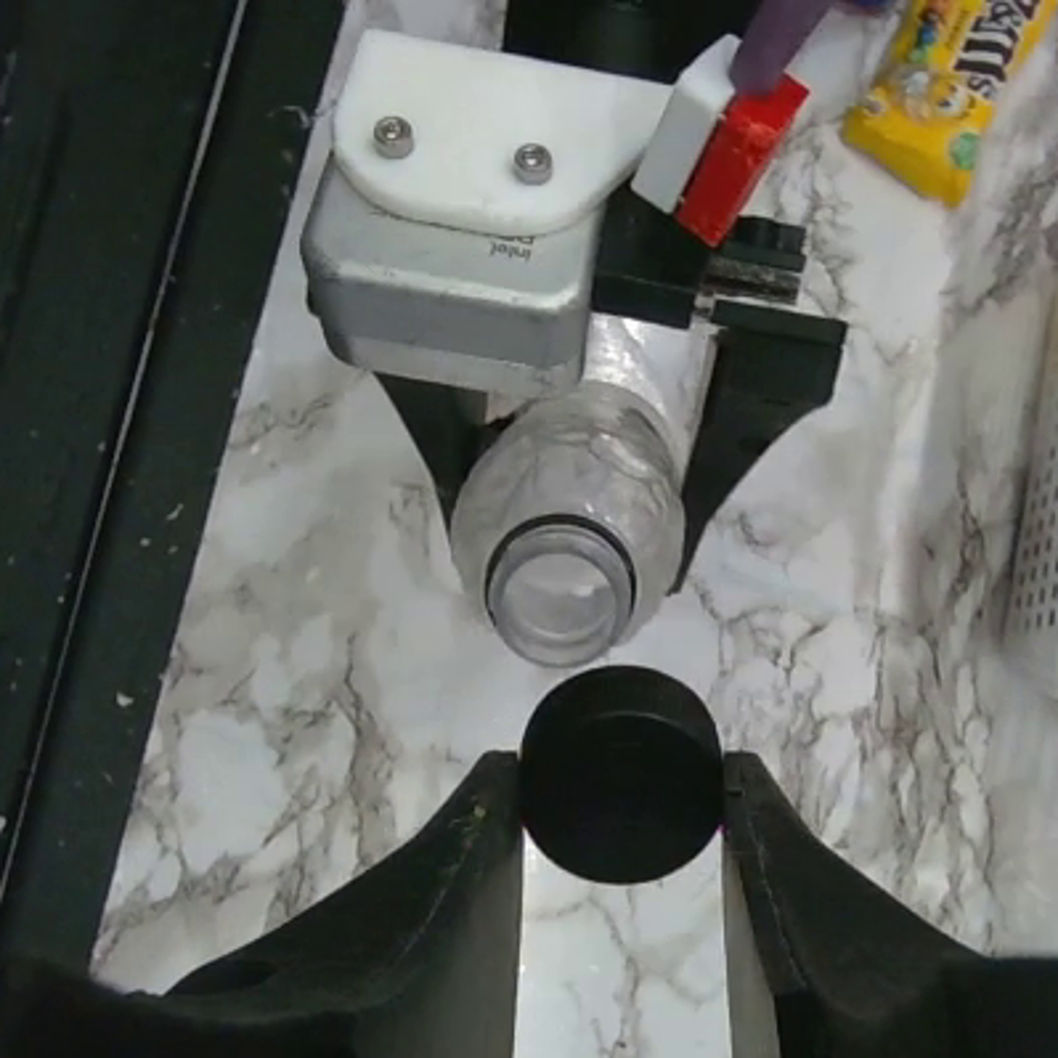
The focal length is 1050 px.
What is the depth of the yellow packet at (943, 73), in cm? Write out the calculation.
Physical size ≈ 4.9 cm
Endpoints: (893, 48), (995, 99)
Apparent size = √((995 - 893)² + (99 - 48)²) = 114 px
Depth = focal length × physical size / apparent size = 1050 × 4.9 / 114 = 45.1 cm
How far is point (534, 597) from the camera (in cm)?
20.2
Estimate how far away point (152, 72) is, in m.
0.381
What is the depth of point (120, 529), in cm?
38.5
